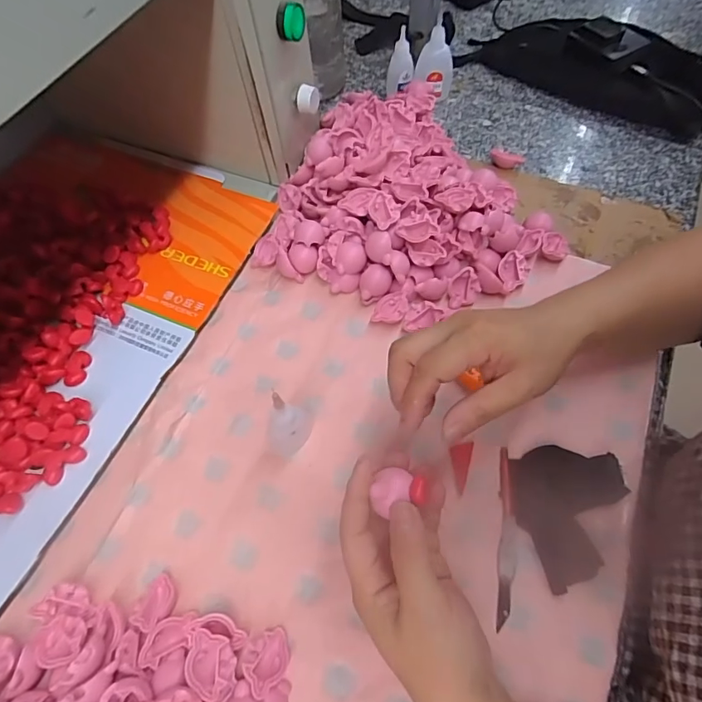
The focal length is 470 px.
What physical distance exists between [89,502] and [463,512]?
0.28 meters

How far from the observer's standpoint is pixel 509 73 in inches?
23.07

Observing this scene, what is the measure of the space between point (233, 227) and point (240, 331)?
4.41 inches

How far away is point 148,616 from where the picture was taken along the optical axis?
29.9 cm

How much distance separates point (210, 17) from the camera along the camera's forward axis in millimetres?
354

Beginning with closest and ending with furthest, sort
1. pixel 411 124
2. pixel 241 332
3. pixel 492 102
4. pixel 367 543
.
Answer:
pixel 367 543 → pixel 241 332 → pixel 411 124 → pixel 492 102

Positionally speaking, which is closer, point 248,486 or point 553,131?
point 248,486

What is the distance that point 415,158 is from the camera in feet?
1.57

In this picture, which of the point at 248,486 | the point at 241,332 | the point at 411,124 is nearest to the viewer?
the point at 248,486

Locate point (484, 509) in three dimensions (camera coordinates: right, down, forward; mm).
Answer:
(100, 119, 351)

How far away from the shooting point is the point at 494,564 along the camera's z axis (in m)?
0.33

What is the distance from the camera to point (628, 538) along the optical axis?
32.3 centimetres

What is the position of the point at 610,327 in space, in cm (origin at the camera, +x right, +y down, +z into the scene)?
(17.2, -1.6, 30.5)

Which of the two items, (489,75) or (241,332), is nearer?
(241,332)

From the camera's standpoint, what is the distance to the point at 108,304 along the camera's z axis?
41.9 cm

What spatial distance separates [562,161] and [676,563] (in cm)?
41.7

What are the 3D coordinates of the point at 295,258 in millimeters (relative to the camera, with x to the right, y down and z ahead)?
(-50, -85, 433)

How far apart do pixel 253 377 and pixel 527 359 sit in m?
0.23

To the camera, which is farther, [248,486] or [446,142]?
[446,142]

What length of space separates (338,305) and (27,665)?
326 mm

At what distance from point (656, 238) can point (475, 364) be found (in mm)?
314

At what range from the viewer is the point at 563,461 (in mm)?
350

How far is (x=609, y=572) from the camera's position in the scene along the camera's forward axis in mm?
316
